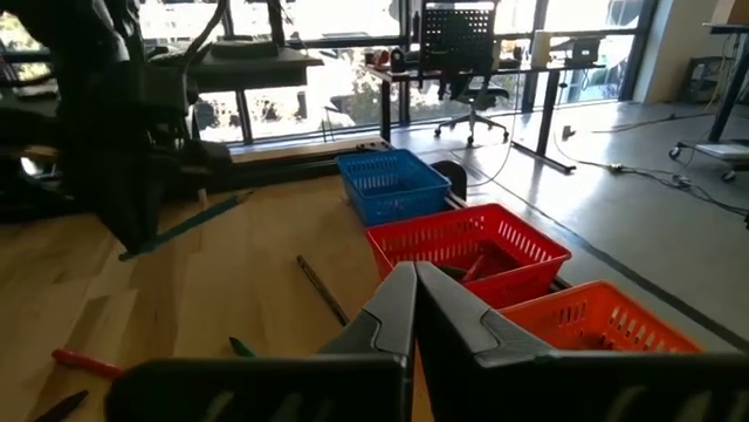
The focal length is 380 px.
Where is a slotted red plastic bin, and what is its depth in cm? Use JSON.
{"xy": [448, 238], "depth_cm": 40.0}
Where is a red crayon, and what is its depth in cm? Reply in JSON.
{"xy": [68, 358], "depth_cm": 29.6}
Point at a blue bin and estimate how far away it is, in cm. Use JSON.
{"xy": [412, 192], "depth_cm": 44.9}
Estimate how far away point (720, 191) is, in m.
2.440
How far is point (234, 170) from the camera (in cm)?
62.3
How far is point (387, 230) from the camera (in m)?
0.371
